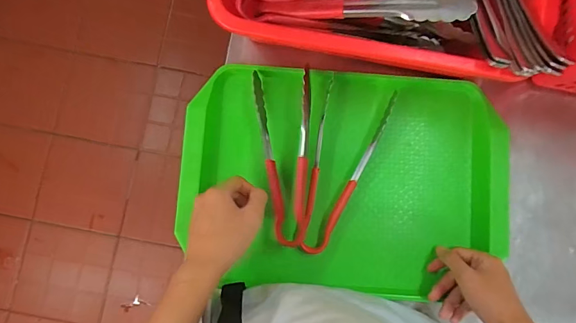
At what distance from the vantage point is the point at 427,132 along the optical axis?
0.514 m

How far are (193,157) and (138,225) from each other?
3.012 ft

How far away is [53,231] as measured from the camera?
3.908 ft

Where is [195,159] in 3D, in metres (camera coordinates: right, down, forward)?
(-0.119, -0.002, 0.490)

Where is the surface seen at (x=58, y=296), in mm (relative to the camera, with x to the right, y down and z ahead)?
(-719, 424, 1183)

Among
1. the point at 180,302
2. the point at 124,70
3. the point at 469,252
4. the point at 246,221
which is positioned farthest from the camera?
the point at 124,70

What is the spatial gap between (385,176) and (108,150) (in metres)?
1.067

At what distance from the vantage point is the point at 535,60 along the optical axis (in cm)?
40.9

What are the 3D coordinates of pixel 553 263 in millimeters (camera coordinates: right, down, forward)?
(360, 139, 515)

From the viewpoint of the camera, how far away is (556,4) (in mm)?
429

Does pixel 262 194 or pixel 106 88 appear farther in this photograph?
pixel 106 88

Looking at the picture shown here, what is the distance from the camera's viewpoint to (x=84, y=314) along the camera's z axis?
122.3 centimetres

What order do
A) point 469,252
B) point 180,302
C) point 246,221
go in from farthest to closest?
point 469,252
point 246,221
point 180,302

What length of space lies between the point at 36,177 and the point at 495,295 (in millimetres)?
1329

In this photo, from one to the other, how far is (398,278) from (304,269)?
0.124 metres

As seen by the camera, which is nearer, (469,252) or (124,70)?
(469,252)

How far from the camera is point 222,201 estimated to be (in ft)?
1.341

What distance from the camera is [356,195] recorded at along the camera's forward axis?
513 mm

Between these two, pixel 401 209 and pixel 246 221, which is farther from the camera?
pixel 401 209

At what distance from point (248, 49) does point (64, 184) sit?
1.015 metres

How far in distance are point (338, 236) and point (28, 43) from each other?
4.499 ft

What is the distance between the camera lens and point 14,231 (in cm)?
120.0

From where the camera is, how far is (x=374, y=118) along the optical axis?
1.704ft
